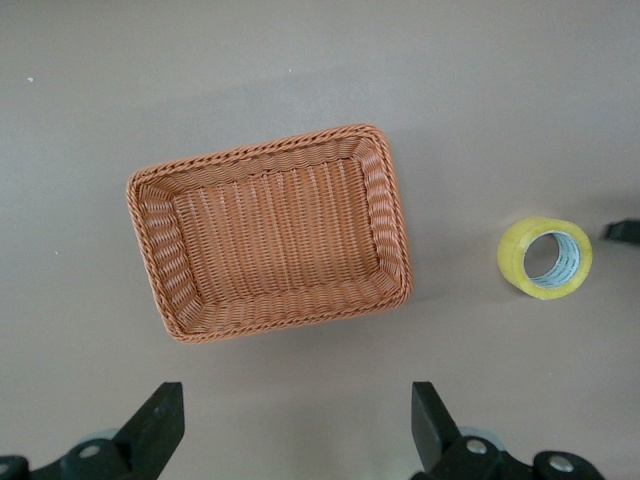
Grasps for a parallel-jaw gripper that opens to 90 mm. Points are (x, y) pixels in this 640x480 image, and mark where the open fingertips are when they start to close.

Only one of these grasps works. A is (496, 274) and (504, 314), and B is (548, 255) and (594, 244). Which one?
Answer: B

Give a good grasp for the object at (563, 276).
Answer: [[546, 238], [558, 212]]

